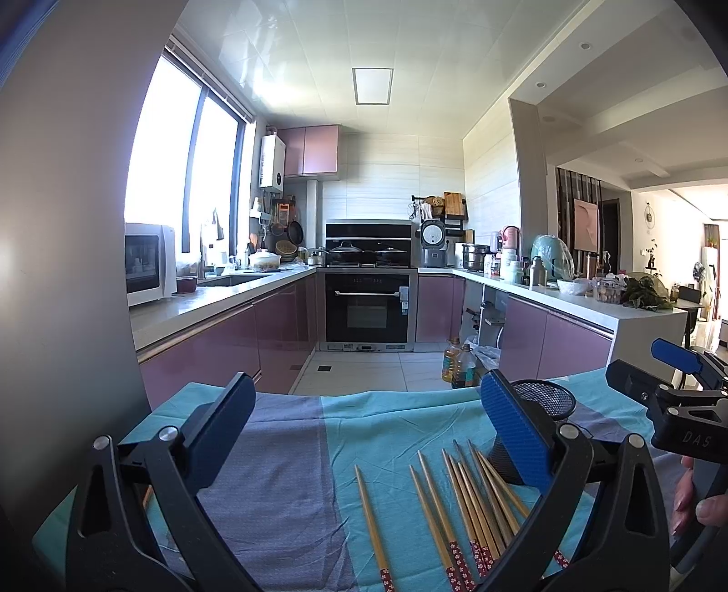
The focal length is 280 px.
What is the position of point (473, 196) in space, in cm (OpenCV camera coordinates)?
(106.3, -95.9, 250.4)

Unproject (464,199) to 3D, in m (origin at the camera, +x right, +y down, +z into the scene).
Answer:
(1.031, -0.987, 2.701)

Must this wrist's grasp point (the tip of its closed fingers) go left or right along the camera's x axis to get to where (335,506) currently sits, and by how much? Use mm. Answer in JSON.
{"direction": "left", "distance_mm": 27}

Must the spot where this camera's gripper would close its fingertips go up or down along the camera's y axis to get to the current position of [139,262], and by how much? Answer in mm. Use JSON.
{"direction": "up", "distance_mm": 122}

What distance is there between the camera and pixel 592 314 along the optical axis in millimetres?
647

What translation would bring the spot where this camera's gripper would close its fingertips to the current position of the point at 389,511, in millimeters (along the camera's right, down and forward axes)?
(21, 157, 61)

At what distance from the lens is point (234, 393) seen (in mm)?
89

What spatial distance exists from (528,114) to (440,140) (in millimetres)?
1251

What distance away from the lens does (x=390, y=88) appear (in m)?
1.694

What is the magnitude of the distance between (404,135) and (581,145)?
77.91 inches

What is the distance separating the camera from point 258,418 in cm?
32.0

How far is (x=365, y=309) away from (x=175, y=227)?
5.410 feet

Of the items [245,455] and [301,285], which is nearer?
[245,455]

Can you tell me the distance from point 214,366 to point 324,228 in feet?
7.385

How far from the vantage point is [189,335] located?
60.7cm

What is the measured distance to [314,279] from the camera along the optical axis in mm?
2342

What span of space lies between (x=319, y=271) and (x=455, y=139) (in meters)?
2.037

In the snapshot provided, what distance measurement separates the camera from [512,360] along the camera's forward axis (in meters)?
1.229

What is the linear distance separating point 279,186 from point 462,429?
8.418ft

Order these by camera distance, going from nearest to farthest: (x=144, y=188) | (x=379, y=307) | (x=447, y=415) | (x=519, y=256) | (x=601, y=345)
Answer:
(x=447, y=415), (x=601, y=345), (x=144, y=188), (x=519, y=256), (x=379, y=307)

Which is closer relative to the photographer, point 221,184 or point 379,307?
point 221,184

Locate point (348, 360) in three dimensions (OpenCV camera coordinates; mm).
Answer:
(-149, 560, 2290)

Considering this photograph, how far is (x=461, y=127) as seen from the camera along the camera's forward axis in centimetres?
228.4

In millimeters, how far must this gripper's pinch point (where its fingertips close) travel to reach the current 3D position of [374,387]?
1814

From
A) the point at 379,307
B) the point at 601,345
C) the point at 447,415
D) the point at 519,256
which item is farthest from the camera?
the point at 379,307

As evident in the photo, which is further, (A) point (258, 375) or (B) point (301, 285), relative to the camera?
(B) point (301, 285)

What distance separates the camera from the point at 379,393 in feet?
1.310
